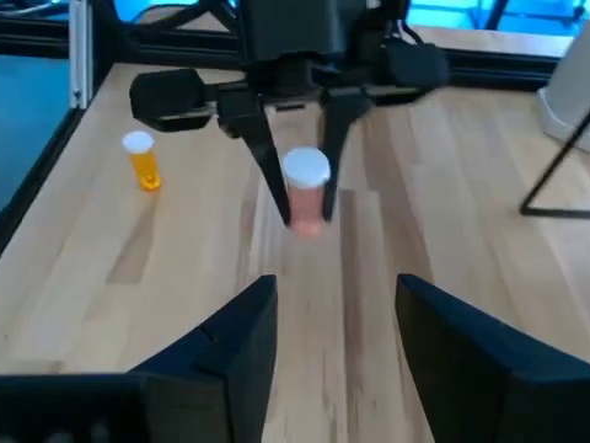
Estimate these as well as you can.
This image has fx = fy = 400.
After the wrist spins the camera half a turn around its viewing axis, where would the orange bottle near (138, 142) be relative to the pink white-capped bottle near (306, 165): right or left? right
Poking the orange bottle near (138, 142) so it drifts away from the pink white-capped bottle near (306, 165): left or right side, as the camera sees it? right
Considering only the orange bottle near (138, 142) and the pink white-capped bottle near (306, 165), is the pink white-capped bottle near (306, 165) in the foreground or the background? the foreground
